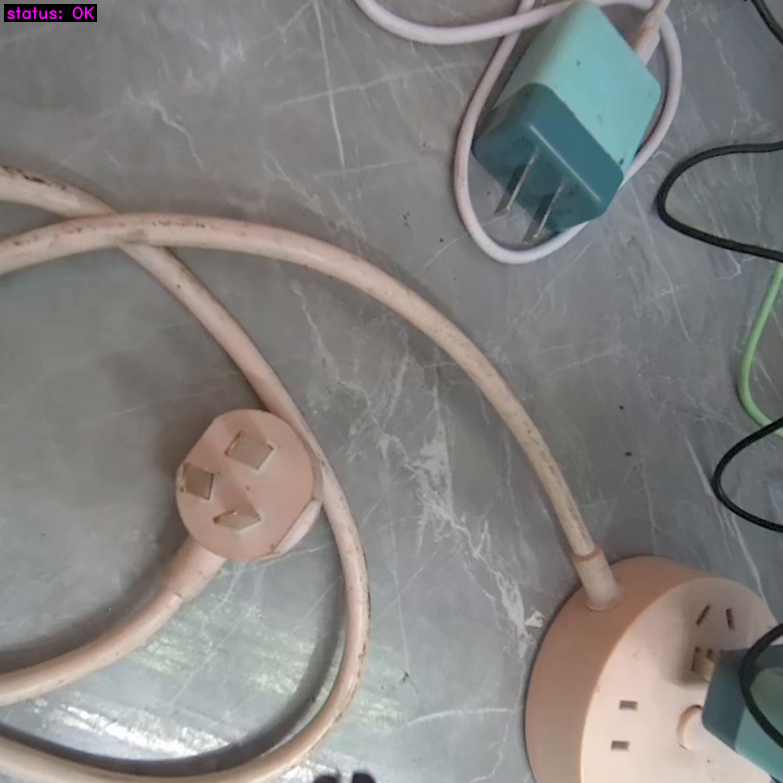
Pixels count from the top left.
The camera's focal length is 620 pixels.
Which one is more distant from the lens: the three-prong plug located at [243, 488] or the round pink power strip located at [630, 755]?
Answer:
the round pink power strip
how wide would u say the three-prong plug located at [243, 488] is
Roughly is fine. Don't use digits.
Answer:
three centimetres
